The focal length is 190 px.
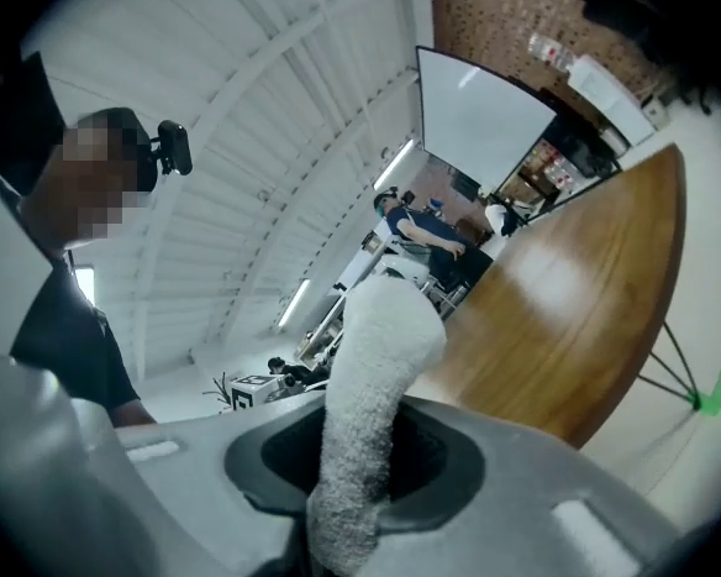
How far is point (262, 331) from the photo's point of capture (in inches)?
153.87

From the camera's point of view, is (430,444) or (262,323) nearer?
(430,444)

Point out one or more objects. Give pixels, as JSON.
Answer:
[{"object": "white fluffy cloth", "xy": [368, 388]}]

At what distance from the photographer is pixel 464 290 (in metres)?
2.987

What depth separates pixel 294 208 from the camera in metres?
2.445

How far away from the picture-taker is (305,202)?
8.232 ft

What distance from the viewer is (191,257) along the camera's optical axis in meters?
1.722

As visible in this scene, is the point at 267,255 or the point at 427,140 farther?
the point at 267,255

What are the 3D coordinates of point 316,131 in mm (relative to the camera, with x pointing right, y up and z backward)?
(-547, 2008, -1985)

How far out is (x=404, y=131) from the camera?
3327 millimetres

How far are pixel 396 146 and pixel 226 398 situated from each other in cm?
508.6

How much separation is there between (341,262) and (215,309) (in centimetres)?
289.9

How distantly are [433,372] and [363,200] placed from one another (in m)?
4.254

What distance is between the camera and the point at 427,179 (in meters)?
4.542

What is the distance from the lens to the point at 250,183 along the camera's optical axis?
1803 millimetres

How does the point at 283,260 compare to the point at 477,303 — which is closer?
the point at 477,303

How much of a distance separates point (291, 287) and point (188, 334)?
7.377ft

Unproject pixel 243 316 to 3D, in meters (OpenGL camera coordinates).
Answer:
(-2.215, -0.519, -3.183)
